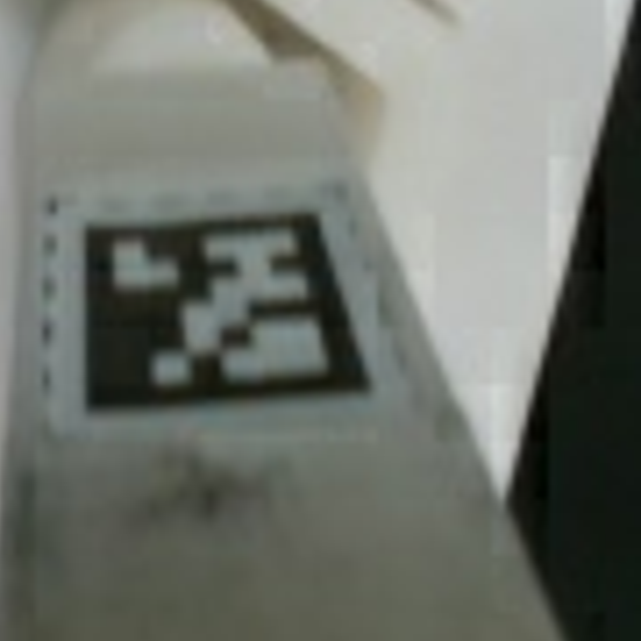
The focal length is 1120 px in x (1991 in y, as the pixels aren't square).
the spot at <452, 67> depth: 13.4 cm
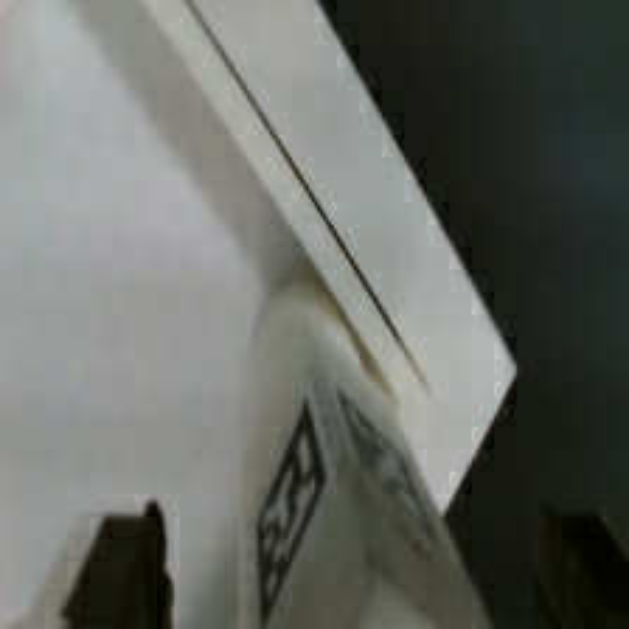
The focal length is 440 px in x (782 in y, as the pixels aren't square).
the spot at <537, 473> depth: 18.1 cm
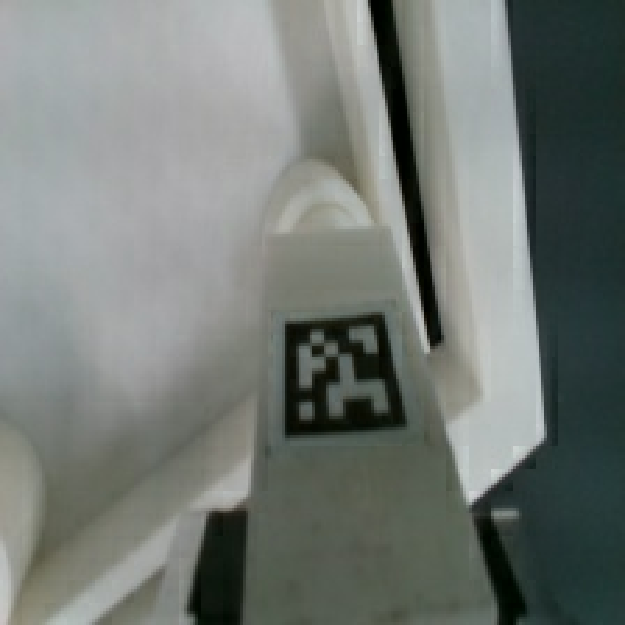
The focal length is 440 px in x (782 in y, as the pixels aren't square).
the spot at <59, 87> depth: 13.1 cm
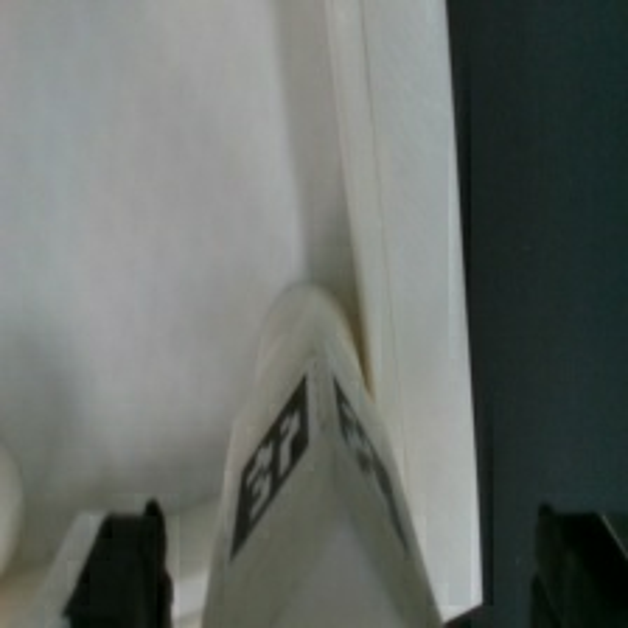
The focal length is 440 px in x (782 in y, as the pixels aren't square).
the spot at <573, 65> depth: 14.8 cm
